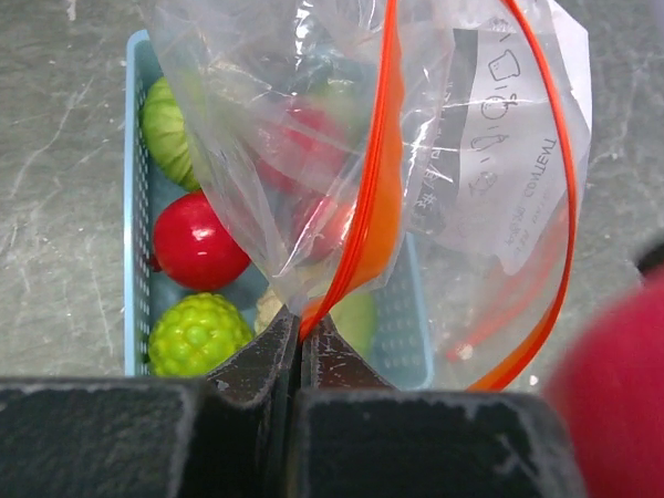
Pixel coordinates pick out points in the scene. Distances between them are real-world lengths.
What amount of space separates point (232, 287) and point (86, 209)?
0.448 ft

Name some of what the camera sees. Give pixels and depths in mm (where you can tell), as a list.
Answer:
- zip-top bag [304, 118]
- bumpy green ball [199, 334]: 286 mm
- red ball [197, 242]: 304 mm
- light blue tray [136, 262]: 291 mm

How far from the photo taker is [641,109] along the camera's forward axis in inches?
24.47

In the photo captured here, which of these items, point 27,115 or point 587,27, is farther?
point 587,27

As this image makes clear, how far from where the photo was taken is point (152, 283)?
346 mm

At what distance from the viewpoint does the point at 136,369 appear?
268 millimetres

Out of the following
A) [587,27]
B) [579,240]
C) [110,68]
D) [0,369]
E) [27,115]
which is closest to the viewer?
[0,369]

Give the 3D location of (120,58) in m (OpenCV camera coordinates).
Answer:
(-0.199, -0.179, 0.402)

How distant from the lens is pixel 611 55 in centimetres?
63.5

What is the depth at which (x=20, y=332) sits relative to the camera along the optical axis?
31.7 centimetres

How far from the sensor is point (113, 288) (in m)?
0.345

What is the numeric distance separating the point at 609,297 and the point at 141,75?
0.536 meters

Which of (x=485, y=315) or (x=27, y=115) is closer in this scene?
(x=27, y=115)

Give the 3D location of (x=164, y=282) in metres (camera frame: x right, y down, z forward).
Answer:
(-0.138, 0.028, 0.353)

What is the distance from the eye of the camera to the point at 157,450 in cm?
3.0

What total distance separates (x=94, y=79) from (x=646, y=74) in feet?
2.428

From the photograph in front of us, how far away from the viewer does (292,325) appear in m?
0.116

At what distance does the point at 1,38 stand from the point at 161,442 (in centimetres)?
48.4
